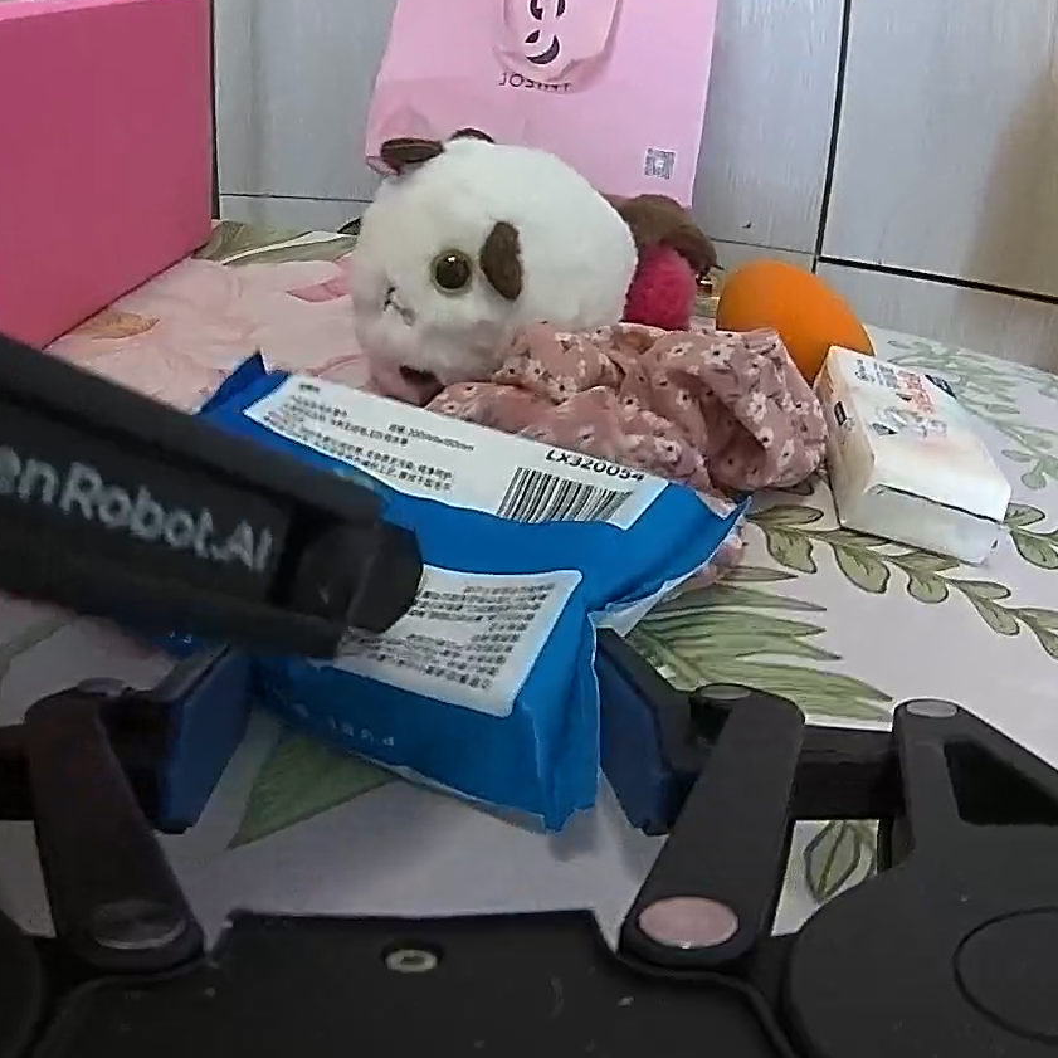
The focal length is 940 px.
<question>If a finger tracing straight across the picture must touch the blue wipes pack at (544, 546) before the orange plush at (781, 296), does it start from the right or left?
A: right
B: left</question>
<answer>B</answer>
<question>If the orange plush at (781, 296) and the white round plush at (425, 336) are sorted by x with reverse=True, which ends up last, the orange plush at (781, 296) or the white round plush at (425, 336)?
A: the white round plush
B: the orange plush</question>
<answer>A</answer>
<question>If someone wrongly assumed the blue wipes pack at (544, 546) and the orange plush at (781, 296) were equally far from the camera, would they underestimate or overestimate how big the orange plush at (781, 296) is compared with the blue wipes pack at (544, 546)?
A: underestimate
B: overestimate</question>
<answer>A</answer>
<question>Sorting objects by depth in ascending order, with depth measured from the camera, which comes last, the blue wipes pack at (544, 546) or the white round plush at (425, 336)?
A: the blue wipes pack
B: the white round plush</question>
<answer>B</answer>
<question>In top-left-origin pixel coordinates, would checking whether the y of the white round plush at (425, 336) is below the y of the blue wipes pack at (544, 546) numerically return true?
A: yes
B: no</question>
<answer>A</answer>
